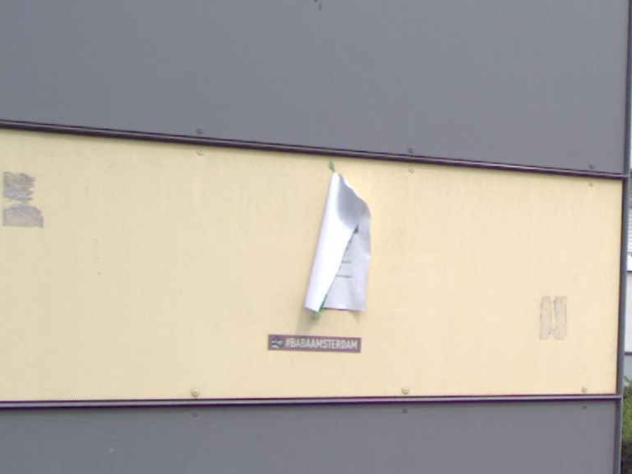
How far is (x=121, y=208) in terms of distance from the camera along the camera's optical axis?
5.80 ft

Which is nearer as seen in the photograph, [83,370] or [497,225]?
[83,370]

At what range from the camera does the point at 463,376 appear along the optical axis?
1.89m

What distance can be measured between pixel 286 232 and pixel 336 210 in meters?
0.26

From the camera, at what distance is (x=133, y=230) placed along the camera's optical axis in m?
1.77

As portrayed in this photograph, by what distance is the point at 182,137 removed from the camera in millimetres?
1770

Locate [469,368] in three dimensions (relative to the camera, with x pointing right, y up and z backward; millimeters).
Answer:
(361, -299, -1891)

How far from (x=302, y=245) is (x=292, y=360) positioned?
0.24 metres

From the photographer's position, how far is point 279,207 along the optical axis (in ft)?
5.90

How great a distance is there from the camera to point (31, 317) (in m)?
1.77

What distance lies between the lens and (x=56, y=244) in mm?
1765

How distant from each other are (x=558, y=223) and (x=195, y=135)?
2.84 ft

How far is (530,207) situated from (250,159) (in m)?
0.68

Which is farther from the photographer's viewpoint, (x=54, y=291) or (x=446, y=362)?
(x=446, y=362)

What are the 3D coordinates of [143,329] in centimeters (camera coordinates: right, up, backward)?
(-35, -19, -178)

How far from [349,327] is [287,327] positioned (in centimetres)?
14

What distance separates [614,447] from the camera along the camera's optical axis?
16.0ft

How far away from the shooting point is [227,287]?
1.82m

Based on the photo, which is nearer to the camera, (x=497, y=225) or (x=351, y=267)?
(x=351, y=267)

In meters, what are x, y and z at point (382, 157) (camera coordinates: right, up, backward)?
(0.16, 0.18, -1.93)

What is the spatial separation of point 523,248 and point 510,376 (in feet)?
1.02
